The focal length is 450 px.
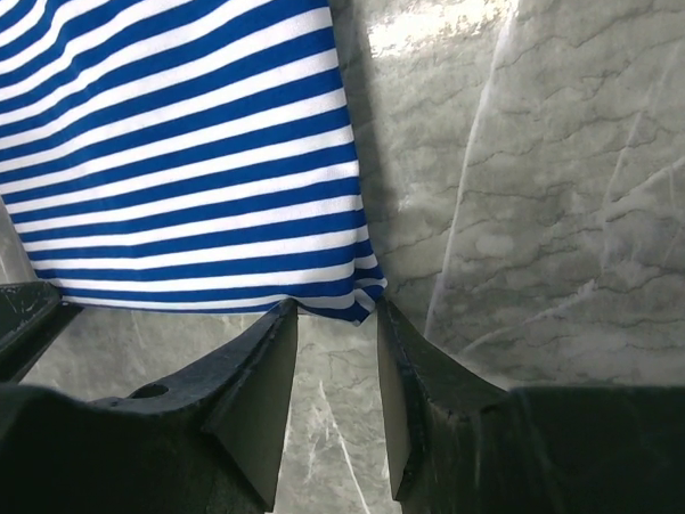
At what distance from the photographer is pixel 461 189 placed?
0.121 m

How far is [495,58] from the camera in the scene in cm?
10.5

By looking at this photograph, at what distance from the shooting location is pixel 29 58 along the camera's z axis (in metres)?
0.175

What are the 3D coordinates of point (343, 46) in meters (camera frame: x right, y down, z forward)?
(0.000, -0.058, 0.123)

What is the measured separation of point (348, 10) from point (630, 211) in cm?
8.7

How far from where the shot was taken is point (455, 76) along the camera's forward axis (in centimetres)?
11.1

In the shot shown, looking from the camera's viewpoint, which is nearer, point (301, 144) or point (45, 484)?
point (45, 484)

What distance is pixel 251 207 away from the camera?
14.5 cm

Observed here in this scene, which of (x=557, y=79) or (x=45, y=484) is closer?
(x=45, y=484)

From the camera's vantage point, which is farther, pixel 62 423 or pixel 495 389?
pixel 495 389

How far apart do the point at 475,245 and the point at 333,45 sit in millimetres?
67

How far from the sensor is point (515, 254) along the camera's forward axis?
4.74 inches

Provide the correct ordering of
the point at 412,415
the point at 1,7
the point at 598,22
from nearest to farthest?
the point at 412,415 < the point at 598,22 < the point at 1,7

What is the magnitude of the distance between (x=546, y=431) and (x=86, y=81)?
0.181 metres

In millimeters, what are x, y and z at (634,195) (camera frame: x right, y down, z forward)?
(67, -14, 101)

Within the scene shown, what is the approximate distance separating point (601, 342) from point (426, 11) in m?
0.096

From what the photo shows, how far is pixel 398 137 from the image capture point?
0.125 metres

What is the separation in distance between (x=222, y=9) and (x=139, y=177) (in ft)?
0.233

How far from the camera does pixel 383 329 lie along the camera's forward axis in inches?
5.04

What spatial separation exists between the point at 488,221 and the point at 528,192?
0.013 meters

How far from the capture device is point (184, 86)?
0.140 metres

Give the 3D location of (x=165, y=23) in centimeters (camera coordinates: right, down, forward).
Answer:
(-5.3, -7.0, 13.3)

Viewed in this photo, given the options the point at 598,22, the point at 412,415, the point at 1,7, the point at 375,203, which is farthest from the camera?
the point at 1,7
